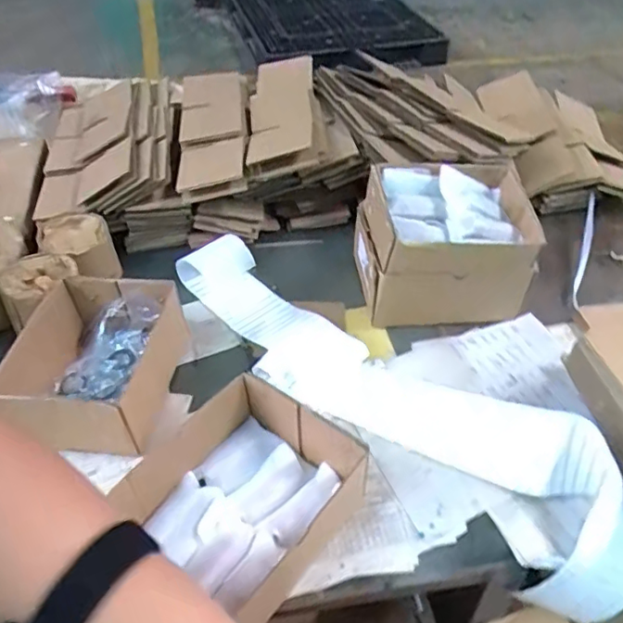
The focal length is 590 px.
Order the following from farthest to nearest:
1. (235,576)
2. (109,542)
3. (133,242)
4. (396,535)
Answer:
(133,242)
(396,535)
(235,576)
(109,542)

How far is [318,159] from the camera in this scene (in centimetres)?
83.5

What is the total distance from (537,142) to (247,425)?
0.645 m

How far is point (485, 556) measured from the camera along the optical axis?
0.539 meters

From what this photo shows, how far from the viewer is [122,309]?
713mm

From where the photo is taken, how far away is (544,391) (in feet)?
2.195

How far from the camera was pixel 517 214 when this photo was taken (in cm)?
72.8

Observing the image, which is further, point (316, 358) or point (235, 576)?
point (316, 358)

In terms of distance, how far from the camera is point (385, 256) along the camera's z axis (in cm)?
68.7

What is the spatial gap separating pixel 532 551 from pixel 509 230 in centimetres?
36.7

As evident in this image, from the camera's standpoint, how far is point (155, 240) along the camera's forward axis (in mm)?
874

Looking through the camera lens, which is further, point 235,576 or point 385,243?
point 385,243

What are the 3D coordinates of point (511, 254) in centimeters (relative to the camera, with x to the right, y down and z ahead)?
(22.8, -6.5, 67.7)

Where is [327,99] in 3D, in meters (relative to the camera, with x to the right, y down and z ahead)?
(0.026, -0.346, 0.968)

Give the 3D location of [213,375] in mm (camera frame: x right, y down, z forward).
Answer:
(-121, 80, 734)

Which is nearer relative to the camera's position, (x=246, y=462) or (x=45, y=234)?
(x=246, y=462)

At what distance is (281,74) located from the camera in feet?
3.165

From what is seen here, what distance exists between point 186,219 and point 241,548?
486 millimetres

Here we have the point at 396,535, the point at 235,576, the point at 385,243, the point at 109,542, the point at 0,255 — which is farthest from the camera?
the point at 0,255

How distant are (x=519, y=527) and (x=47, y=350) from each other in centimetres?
60.3

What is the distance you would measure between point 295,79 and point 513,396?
0.601m

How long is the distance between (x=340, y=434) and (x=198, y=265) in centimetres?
37.5

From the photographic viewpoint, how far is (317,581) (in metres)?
0.530
